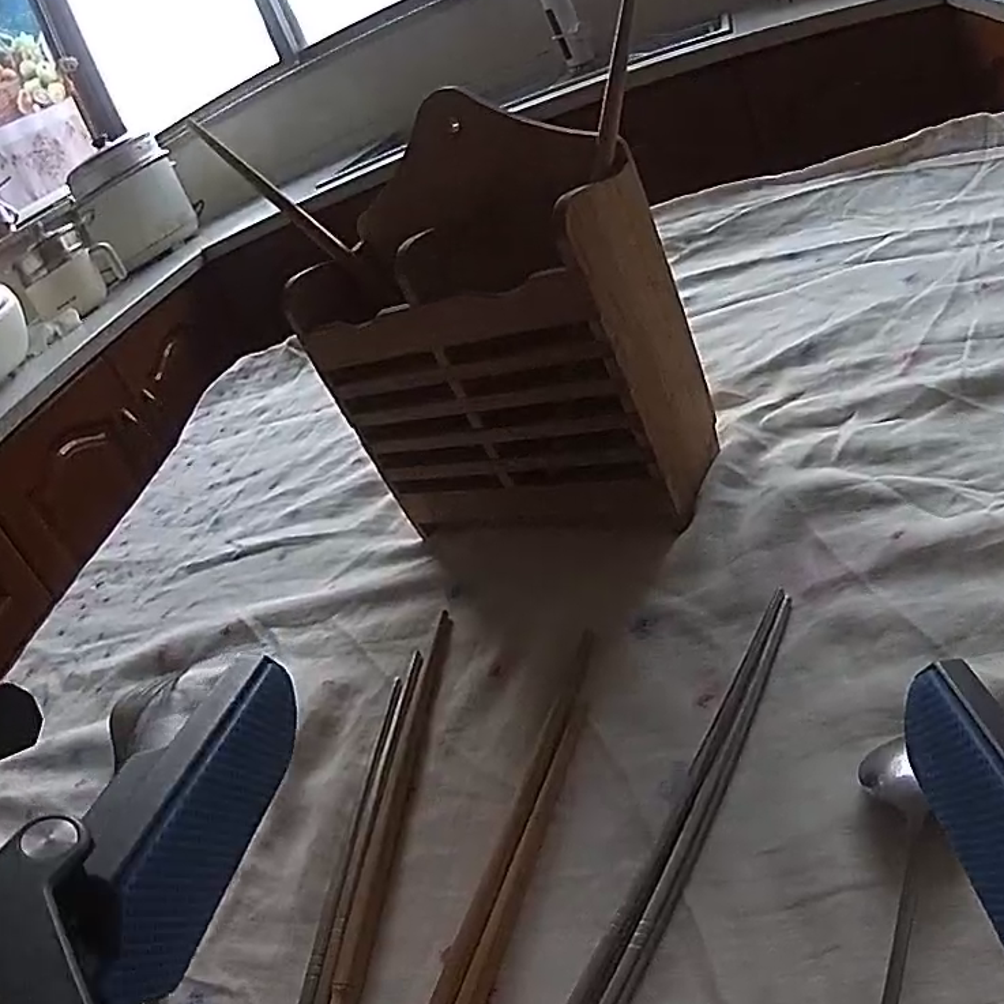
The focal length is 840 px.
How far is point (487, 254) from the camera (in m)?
0.34
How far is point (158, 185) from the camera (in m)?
1.74
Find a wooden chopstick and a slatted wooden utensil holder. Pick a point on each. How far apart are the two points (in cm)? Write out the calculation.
Wooden chopstick: pixel (459, 951), depth ≈ 20.3 cm
Slatted wooden utensil holder: pixel (527, 386), depth ≈ 32.3 cm
Offset across the image ≈ 16.5 cm
Depth offset = 32.3 − 20.3 = 12.0 cm
Total distance = √(offset across the image² + depth offset²) = √(16.5² + 12.0²) = 20.4 cm
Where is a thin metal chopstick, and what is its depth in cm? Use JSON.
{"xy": [649, 932], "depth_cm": 19.3}
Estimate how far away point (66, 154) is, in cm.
197.8
